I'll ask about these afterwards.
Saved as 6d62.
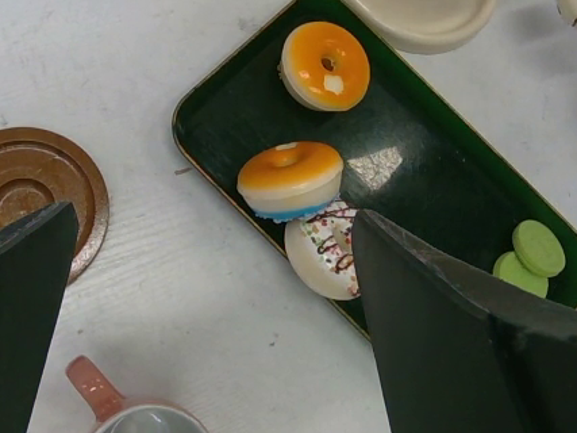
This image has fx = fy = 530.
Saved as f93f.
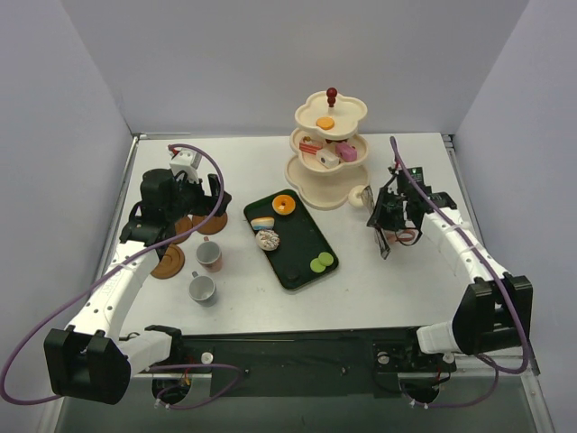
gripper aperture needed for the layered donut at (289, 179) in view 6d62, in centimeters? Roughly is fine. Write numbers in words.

seven centimetres

